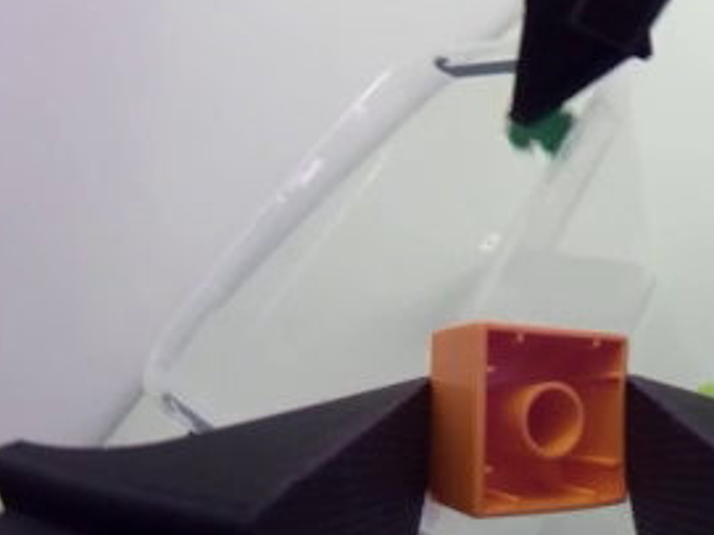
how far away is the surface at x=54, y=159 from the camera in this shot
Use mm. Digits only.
541
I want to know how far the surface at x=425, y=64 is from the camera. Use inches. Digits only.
15.5
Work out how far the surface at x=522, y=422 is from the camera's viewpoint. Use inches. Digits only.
3.5
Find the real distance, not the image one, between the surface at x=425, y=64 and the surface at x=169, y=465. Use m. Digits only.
0.380
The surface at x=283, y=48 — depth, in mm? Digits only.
637
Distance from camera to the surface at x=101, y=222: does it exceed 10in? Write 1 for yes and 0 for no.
1
